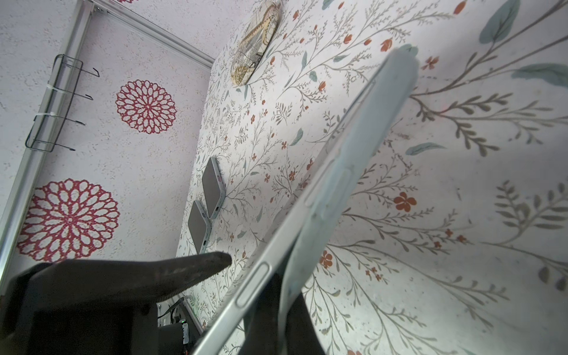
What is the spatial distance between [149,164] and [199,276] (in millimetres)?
690

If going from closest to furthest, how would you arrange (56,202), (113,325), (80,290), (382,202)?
(80,290) < (113,325) < (382,202) < (56,202)

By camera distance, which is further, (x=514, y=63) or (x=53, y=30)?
(x=53, y=30)

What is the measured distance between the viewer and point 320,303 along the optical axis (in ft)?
0.619

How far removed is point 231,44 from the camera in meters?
0.599

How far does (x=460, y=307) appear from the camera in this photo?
0.115m

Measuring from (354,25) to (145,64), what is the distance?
0.732 m

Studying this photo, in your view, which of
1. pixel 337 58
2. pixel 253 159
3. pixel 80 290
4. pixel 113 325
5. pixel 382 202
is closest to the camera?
pixel 80 290

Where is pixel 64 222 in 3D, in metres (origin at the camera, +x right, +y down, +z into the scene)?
(-0.588, 0.127, 0.534)

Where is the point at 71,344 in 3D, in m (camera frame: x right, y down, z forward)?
(-0.098, 0.075, 0.092)

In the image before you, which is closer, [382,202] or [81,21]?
[382,202]

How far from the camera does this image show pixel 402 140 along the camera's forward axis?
0.159 metres

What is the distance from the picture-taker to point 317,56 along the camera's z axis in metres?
0.264

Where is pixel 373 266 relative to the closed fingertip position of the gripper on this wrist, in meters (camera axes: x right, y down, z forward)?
(0.073, 0.020, 0.063)

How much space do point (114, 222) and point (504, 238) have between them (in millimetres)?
803

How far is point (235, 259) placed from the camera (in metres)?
0.330

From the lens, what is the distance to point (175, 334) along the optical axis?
387mm

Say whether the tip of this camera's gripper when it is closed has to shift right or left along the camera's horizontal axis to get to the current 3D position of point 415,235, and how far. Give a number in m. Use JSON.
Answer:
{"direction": "right", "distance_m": 0.094}

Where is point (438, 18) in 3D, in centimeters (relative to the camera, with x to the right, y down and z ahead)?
(12.2, -11.3, 15.5)

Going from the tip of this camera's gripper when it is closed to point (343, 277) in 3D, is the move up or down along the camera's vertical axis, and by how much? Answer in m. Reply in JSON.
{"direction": "down", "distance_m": 0.036}

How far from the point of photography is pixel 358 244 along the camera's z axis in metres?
0.171

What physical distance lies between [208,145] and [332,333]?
535 mm

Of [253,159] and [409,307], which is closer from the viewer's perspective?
[409,307]

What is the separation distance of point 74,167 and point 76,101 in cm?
17.6

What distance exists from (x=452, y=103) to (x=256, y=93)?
32.3cm

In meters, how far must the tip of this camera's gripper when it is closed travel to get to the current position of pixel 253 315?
0.025

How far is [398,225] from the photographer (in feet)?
0.489
